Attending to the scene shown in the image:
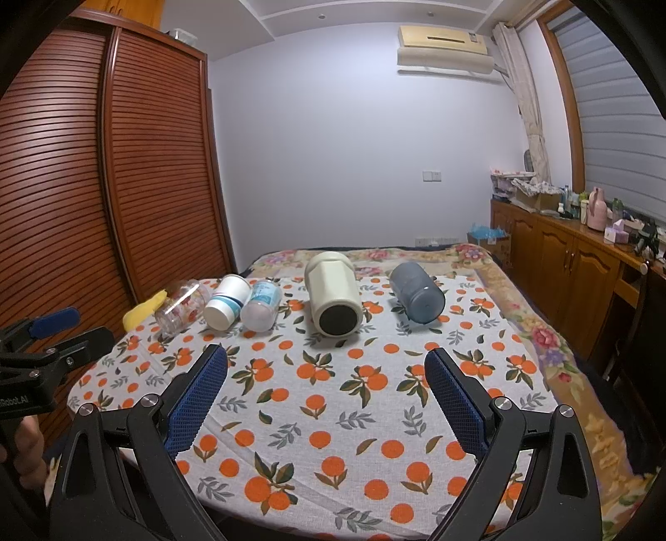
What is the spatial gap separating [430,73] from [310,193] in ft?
5.335

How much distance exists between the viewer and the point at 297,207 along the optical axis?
7.511ft

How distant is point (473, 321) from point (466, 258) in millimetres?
1048

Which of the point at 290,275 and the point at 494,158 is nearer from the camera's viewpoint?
the point at 290,275

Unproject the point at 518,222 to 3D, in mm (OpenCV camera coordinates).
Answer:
(1450, -404, 1497)

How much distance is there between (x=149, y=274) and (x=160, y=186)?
386 mm

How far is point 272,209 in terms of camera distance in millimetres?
2328

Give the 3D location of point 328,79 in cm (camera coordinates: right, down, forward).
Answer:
(1.8, -173.4, 176.4)

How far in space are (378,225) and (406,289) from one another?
195.4 cm

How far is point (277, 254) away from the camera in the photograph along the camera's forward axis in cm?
159.1

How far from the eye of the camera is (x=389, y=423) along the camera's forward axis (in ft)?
0.722

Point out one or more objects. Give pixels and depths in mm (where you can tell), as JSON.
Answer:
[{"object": "glass", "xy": [183, 306]}, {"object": "flowered bedspread", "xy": [533, 325], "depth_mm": 673}]

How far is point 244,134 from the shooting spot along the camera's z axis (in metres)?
2.059

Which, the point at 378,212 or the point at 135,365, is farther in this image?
the point at 378,212

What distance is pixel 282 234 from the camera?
241.1 cm

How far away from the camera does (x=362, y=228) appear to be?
7.489ft

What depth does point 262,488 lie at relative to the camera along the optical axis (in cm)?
16.0

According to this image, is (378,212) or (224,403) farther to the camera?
(378,212)
